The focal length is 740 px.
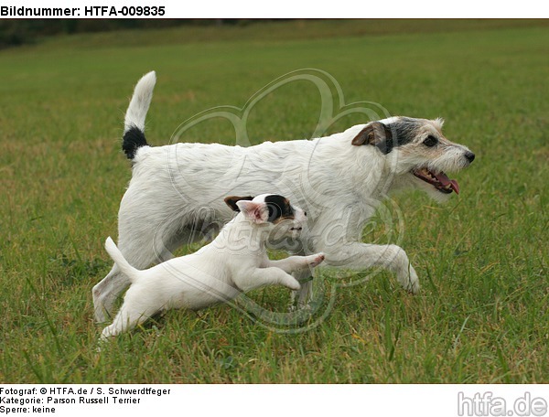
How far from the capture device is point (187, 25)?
61.6 metres

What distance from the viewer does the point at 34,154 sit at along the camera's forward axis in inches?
451

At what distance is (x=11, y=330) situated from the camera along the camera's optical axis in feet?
15.8

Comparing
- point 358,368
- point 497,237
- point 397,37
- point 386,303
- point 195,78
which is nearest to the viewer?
point 358,368

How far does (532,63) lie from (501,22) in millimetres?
29396

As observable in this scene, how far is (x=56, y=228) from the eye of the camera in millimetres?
7023

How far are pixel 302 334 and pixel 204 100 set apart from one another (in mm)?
14341

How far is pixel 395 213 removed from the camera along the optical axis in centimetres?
716

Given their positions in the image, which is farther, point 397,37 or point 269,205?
point 397,37

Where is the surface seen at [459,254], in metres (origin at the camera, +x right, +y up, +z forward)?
(1.47, -0.37, 5.87)

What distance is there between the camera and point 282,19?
197 ft

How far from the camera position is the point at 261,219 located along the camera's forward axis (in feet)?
14.9

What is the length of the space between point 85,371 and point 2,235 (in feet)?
10.4

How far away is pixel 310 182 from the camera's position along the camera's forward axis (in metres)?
5.05

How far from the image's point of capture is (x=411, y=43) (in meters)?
41.0

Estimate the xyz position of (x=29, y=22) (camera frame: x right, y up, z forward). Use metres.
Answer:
(-19.25, 14.65, 58.03)

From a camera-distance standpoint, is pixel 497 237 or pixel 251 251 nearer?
pixel 251 251

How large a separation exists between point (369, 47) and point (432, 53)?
7544mm

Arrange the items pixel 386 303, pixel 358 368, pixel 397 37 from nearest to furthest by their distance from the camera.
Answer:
pixel 358 368
pixel 386 303
pixel 397 37

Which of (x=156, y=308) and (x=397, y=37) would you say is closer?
(x=156, y=308)

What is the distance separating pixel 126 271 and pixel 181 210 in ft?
2.36

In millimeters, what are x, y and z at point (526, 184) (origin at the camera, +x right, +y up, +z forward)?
(2803, 270, 8203)

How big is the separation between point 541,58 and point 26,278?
2540cm
